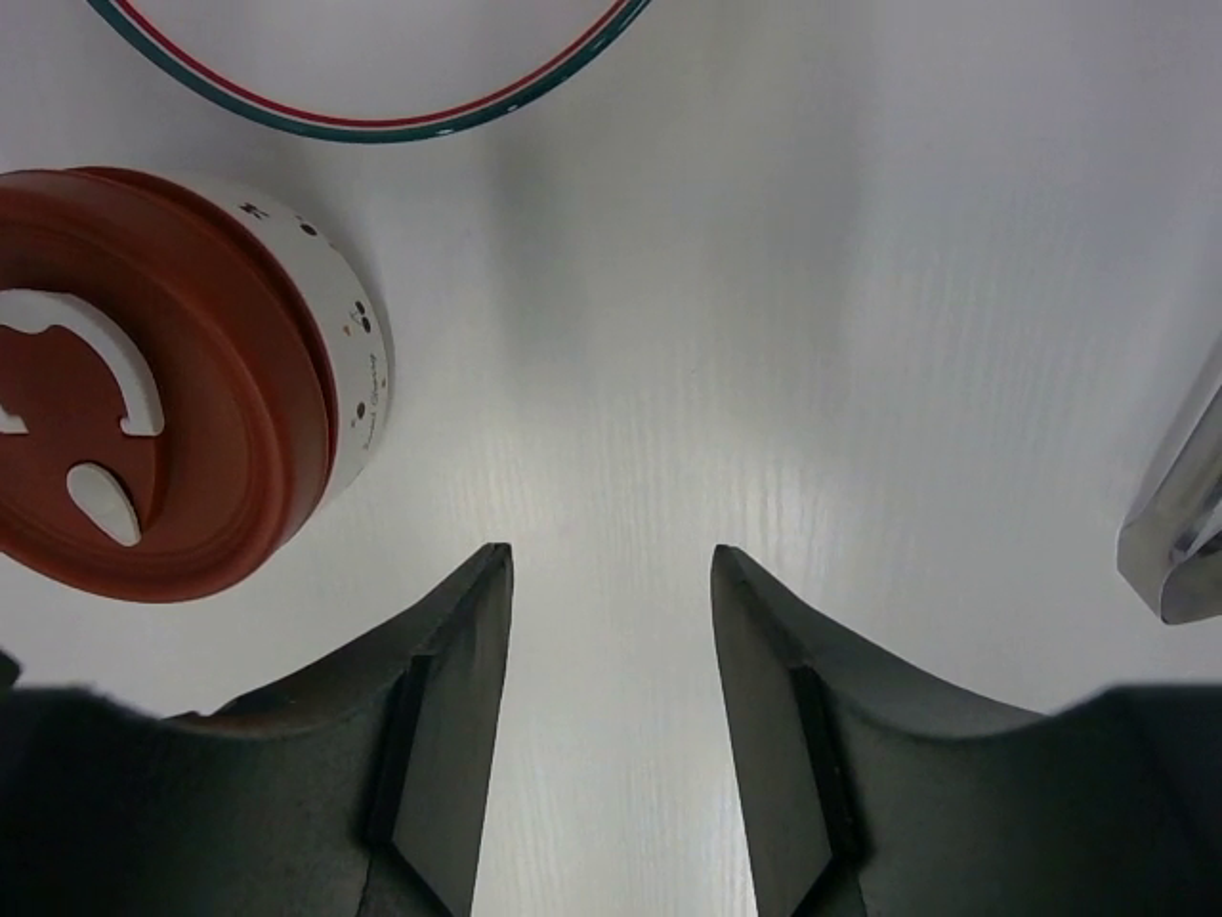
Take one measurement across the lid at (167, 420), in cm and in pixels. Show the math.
Actual size ≈ 10.7 cm
Edge pixels: (167, 197), (167, 600)
Size in pixels = 600 − 197 = 403 px
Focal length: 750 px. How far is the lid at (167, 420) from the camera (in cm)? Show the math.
Distance from the camera = focal length × actual size / size in pixels = 750 × 10.7 / 403 = 19.9 cm
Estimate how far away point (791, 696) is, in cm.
8.4
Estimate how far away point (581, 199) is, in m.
0.212
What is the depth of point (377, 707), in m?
0.073
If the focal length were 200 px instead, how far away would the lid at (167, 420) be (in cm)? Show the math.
Distance from the camera = focal length × actual size / size in pixels = 200 × 10.7 / 403 = 5.3 cm
